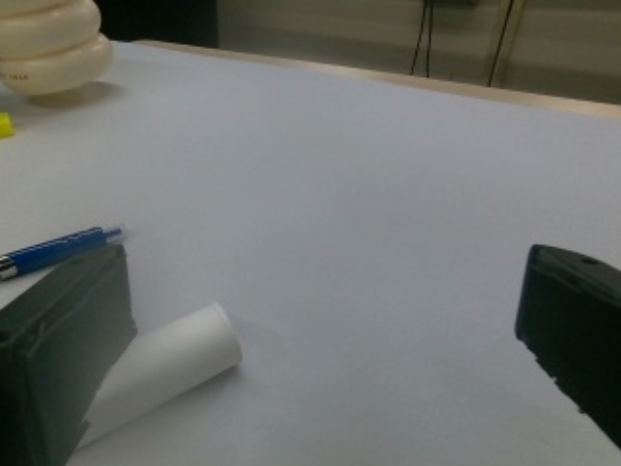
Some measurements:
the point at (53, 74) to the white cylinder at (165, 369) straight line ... 0.327 m
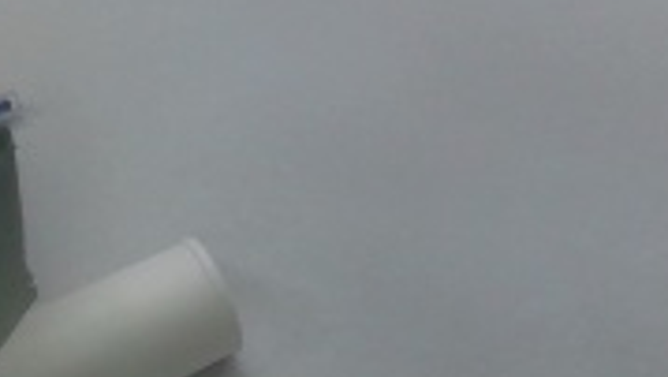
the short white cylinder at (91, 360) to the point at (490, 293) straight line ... 0.085 m
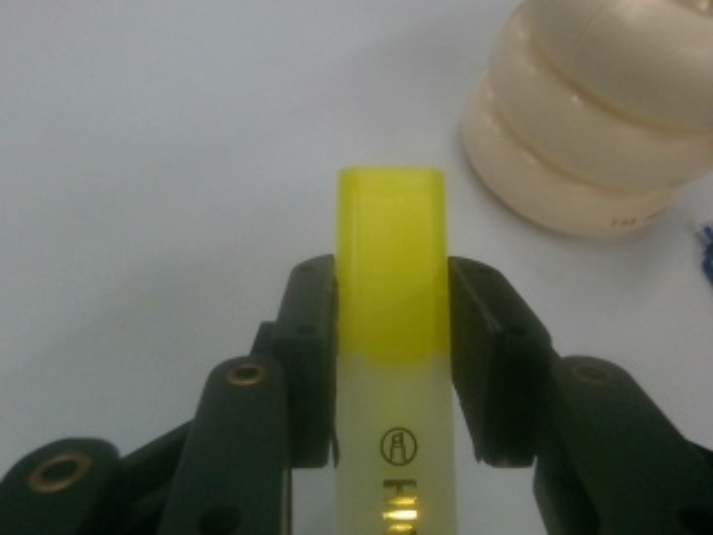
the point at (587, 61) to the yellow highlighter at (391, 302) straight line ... 0.118 m
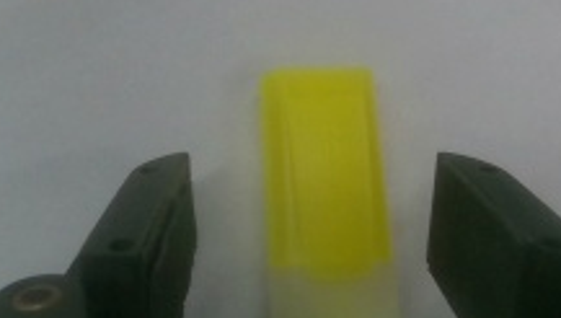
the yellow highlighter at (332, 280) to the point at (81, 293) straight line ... 0.053 m
